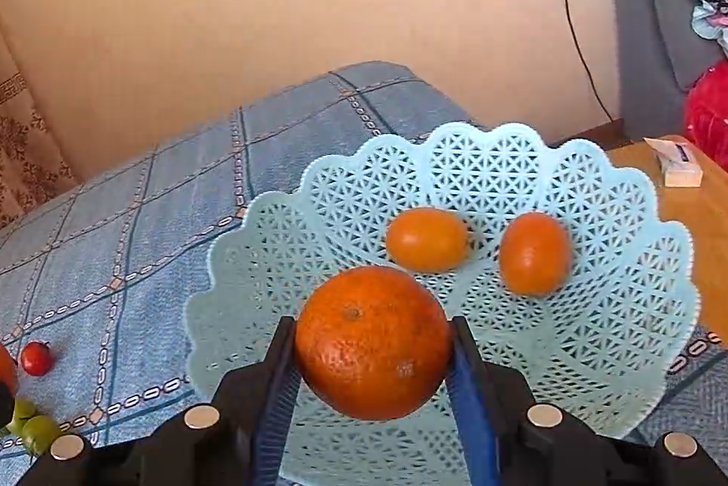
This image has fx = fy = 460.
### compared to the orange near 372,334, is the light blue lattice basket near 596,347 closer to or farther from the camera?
farther

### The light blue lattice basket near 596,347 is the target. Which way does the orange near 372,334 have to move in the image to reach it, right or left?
right

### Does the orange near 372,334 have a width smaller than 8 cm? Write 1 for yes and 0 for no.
1

